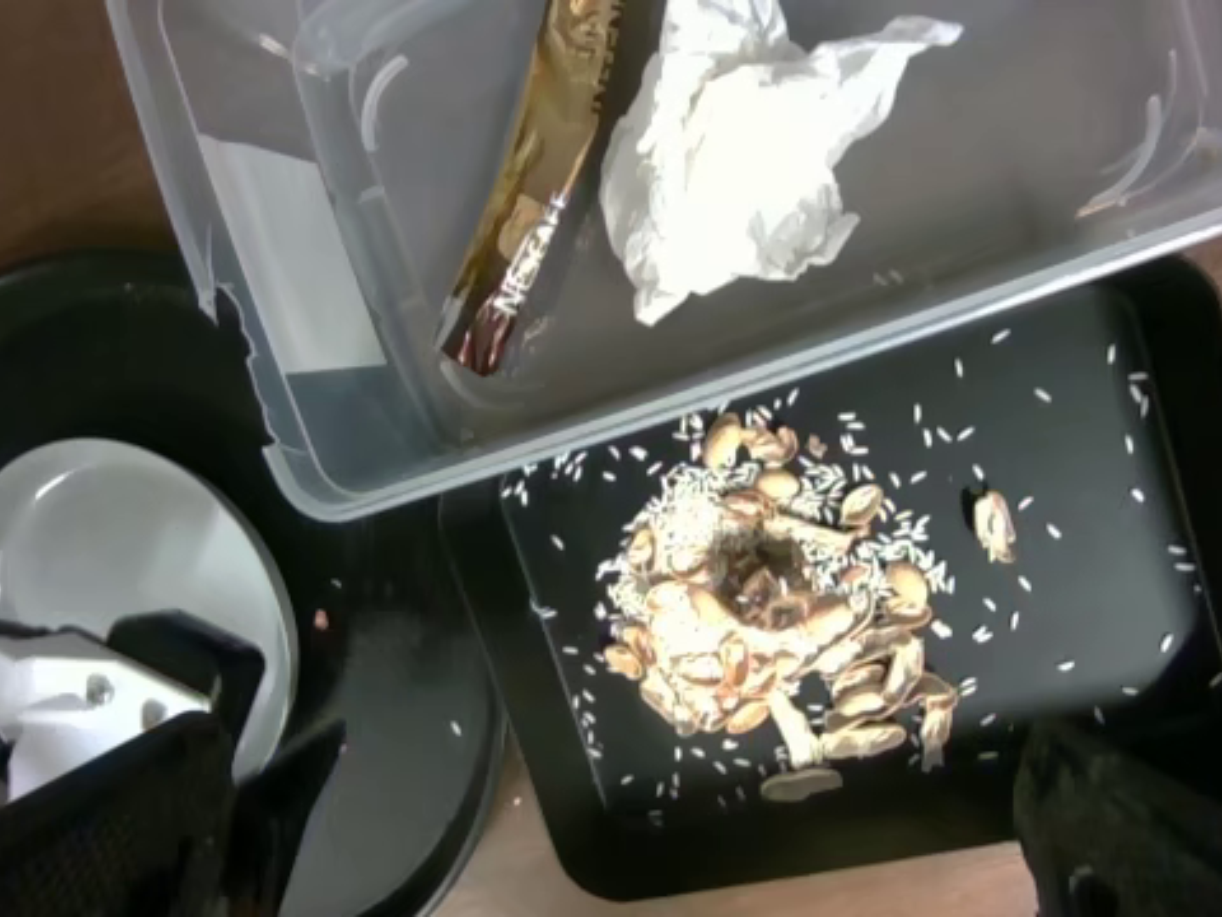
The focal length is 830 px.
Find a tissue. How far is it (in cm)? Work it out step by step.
Location: (742, 154)
Endpoints: (633, 103), (839, 190)
Span in the image = √((839 − 633)² + (190 − 103)²) = 224 px
Real span ≈ 7.0 cm
Distance = focal length × real span / span in the image = 830 × 7.0 / 224 = 25.9 cm
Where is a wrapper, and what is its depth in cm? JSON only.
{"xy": [538, 189], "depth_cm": 30.2}
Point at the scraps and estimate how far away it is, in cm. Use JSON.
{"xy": [793, 612], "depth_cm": 32.5}
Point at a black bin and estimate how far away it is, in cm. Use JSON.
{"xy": [1200, 635], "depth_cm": 29.9}
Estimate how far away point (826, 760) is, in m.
0.33
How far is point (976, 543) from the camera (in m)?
0.31
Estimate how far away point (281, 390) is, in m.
0.26
